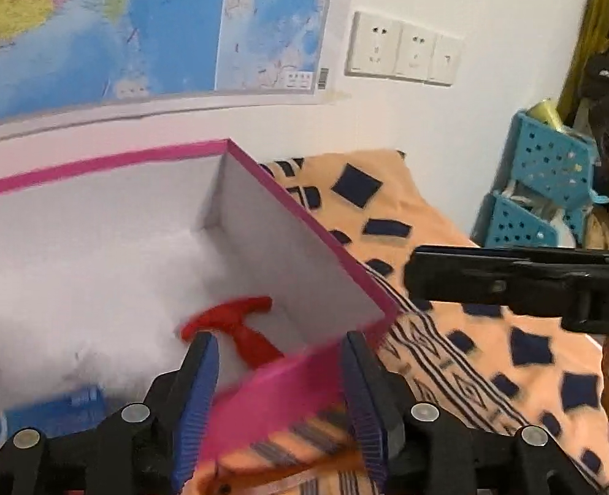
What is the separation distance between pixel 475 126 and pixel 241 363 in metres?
0.672

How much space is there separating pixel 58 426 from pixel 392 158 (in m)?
0.529

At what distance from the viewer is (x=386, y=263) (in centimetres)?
43.5

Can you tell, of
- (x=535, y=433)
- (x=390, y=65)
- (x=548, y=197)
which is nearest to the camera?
(x=535, y=433)

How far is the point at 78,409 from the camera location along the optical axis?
0.196 metres

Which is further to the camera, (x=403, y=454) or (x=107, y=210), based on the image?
(x=107, y=210)

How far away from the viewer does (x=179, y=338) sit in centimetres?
29.0

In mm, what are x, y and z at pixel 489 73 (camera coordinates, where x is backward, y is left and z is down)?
(-630, -374, -341)

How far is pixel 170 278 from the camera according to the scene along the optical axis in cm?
34.0

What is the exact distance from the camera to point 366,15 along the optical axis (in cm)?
40.5

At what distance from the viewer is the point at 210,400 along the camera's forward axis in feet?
0.321

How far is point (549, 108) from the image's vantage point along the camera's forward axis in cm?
72.1

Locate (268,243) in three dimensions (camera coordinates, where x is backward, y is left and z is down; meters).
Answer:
(-0.335, 0.032, -0.003)

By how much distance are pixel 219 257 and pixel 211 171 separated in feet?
0.287

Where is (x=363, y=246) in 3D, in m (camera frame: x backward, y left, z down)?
(-0.456, -0.072, -0.001)

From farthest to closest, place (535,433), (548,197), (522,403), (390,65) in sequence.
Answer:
1. (548,197)
2. (390,65)
3. (522,403)
4. (535,433)

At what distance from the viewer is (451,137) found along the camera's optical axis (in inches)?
26.25

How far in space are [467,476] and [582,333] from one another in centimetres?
7.3

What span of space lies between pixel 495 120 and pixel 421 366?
65.6cm

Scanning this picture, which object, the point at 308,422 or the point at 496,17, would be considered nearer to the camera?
the point at 308,422

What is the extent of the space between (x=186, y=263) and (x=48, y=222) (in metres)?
0.143

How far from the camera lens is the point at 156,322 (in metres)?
0.298

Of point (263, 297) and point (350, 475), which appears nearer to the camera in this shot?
point (350, 475)
